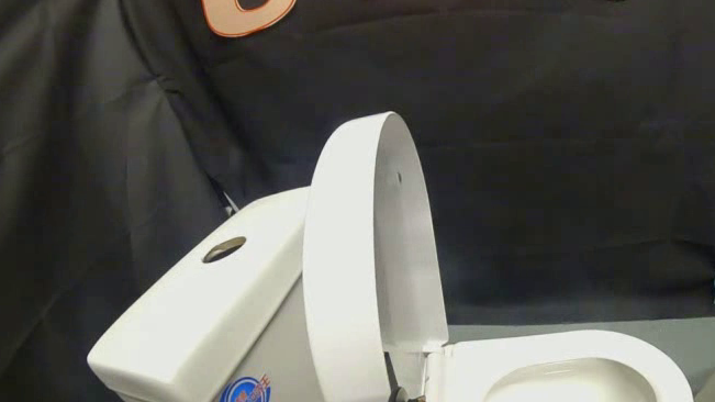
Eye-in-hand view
Could you estimate how far the seat seen at column 572, row 401 is from the camera, in centimetres? Round it. Spell it out.

Forty-four centimetres.

Point to the blue sticker.

column 245, row 401

Does the spot at column 189, row 370 lie beyond 8 centimetres of the camera?

Yes.

Point to the black cloth wall.

column 561, row 165

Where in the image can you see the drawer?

Can't see any drawer.

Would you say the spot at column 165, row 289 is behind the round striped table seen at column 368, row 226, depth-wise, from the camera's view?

Not in the image.

